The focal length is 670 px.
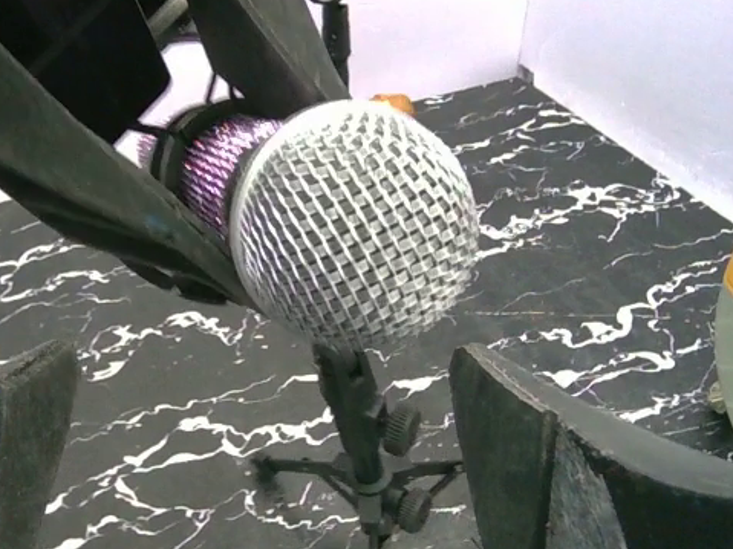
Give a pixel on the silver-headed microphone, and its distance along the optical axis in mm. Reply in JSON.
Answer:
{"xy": [355, 224], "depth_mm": 121}

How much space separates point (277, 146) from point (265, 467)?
344mm

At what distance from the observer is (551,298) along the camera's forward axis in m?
0.562

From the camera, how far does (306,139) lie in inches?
4.92

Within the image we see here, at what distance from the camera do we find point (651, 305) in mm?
561

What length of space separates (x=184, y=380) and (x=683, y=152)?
0.540 m

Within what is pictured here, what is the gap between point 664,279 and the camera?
1.917 ft

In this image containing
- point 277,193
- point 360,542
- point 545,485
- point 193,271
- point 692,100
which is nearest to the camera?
point 545,485

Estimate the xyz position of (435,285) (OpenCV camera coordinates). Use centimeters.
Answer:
(1.3, 0.2, 12.7)

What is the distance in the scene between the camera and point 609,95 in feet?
2.526

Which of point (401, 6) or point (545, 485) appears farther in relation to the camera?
point (401, 6)

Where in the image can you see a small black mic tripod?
[366, 471]

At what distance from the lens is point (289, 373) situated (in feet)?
1.630

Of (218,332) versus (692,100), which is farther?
(692,100)

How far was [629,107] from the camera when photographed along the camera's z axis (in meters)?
0.749

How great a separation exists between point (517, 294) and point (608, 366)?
9.3 centimetres

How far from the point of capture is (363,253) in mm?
121

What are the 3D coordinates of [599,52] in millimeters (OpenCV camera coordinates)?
(257, -248, 769)

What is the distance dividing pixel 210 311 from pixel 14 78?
1.408ft
